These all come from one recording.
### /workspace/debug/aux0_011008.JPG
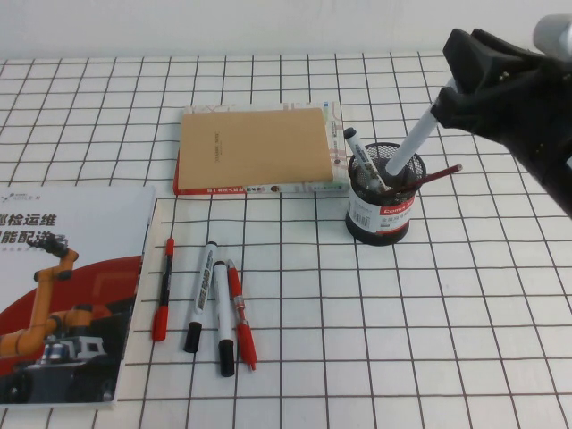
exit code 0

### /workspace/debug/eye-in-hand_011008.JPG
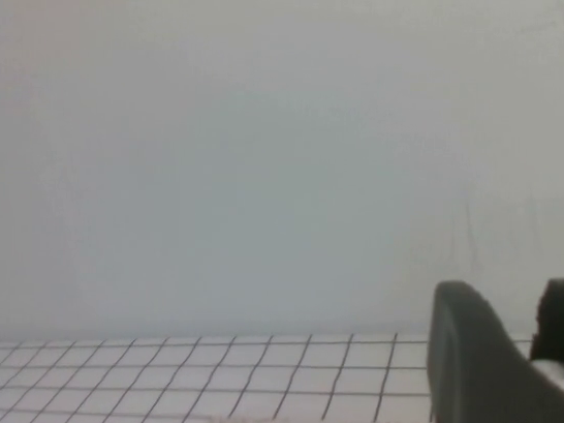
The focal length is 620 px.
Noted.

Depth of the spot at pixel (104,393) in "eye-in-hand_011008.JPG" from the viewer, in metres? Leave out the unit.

0.708

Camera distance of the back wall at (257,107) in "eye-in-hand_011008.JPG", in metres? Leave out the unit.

0.629

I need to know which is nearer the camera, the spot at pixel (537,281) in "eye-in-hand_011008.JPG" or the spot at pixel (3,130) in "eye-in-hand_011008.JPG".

spot at pixel (537,281) in "eye-in-hand_011008.JPG"

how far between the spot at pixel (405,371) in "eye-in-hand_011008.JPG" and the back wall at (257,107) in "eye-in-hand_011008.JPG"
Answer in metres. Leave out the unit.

0.298

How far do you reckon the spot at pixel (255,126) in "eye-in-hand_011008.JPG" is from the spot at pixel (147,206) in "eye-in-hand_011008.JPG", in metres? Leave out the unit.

0.178

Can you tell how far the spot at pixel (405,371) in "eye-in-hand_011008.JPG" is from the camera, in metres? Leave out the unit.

0.610

